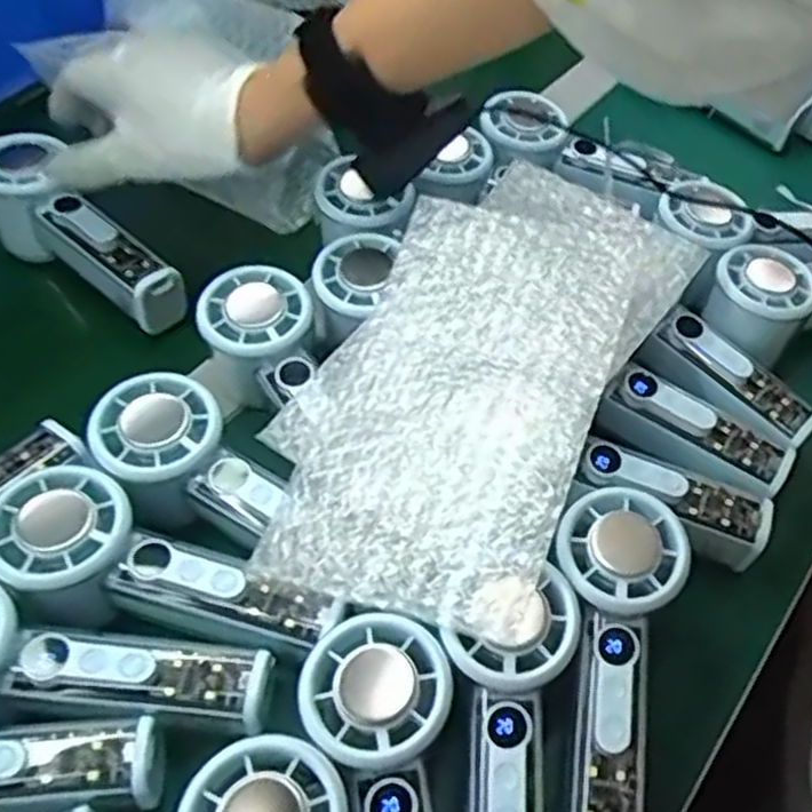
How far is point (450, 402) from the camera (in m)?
0.384
